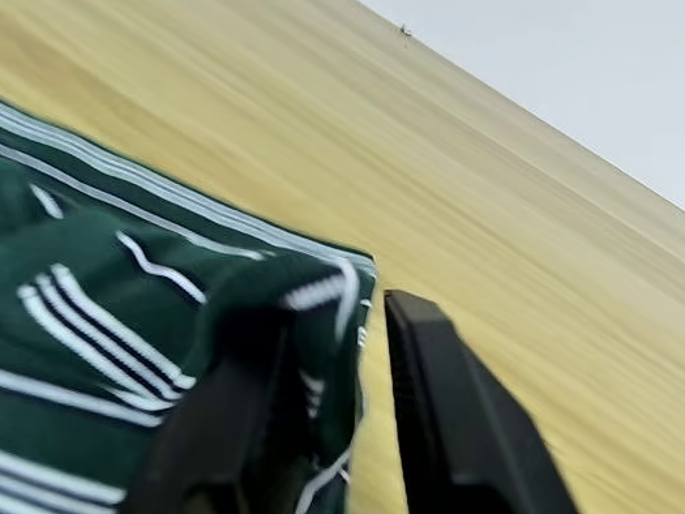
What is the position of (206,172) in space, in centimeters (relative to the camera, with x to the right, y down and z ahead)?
(-6.8, -4.2, 20.2)

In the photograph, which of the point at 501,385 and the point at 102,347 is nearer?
the point at 501,385

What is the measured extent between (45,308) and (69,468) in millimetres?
52

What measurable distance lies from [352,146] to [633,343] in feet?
0.75

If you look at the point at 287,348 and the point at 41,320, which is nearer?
the point at 287,348

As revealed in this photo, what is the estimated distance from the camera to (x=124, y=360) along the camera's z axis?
133mm

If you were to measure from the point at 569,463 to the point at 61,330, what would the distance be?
20.2cm

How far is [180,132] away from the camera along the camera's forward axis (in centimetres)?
21.4

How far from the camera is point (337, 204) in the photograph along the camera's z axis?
0.23 metres

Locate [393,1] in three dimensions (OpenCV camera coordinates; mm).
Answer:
(65, -326, 512)

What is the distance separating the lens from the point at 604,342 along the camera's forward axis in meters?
0.24

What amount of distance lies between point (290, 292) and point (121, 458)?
9.2 centimetres

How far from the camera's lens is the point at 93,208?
0.16 m

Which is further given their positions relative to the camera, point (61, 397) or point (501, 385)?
point (61, 397)

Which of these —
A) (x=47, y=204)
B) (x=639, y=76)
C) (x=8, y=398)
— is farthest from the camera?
(x=639, y=76)

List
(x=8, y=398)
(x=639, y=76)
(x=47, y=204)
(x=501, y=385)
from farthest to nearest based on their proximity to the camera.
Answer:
1. (x=639, y=76)
2. (x=47, y=204)
3. (x=8, y=398)
4. (x=501, y=385)

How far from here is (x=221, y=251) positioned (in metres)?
0.17

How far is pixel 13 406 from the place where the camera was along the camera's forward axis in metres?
0.12

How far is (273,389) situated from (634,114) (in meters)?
0.58

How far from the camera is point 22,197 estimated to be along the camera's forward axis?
0.15m

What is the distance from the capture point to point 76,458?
0.378ft

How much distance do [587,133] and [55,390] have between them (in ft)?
1.93

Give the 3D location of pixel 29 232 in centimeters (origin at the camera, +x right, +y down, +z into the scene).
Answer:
(-11.3, -0.9, 14.6)
